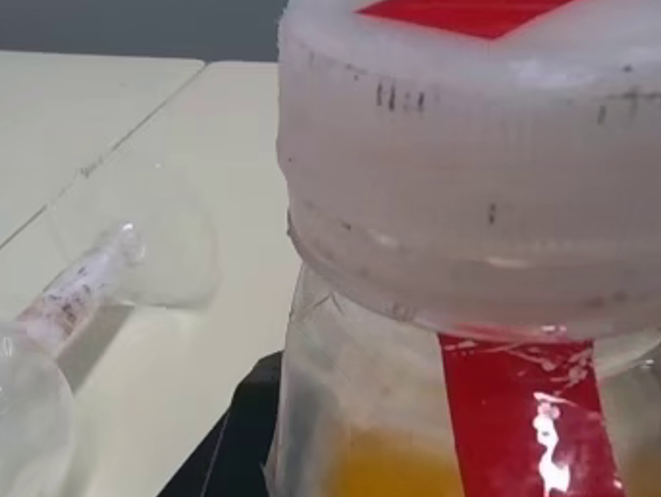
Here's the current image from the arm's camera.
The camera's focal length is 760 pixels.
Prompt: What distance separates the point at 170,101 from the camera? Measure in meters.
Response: Approx. 0.561 meters.

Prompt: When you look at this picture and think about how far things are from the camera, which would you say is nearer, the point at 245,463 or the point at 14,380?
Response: The point at 245,463.

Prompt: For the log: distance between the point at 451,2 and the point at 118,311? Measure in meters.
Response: Approx. 0.293 meters.

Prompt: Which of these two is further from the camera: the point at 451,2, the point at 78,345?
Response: The point at 78,345.

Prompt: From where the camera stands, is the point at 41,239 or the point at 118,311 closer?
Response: The point at 118,311.

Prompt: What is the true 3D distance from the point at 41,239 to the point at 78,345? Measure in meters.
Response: Approx. 0.096 meters.

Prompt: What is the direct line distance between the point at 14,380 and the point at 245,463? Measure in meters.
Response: Approx. 0.183 meters.

